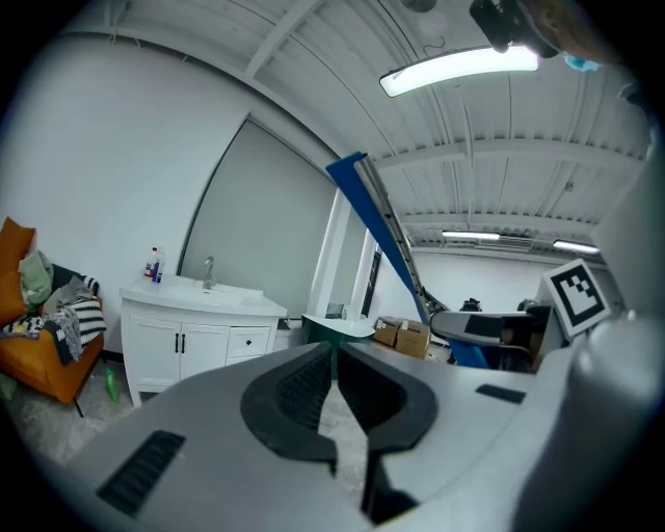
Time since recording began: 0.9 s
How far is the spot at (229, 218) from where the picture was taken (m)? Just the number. 1.35
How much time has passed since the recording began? 0.9 seconds
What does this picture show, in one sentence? It shows a gripper's fisheye view of a white room with a sink vanity and mirror, an orange chair heaped with fabric, and cardboard boxes in the background.
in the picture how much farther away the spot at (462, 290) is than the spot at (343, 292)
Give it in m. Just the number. 0.81
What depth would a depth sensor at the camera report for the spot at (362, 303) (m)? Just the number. 2.88
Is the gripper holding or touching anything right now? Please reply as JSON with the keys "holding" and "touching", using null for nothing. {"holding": null, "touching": null}
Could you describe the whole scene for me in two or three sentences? A wide fisheye view looks out over a grey gripper with dark jaws into a white-walled room with a beamed ceiling and bright strip lights. On the left, an orange chair is piled with clothes or fabric beside a white vanity with a sink, a tap and a large mirror above it. Further back on the right are cardboard boxes, a table and a black-and-white square marker.
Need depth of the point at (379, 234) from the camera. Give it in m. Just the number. 0.11
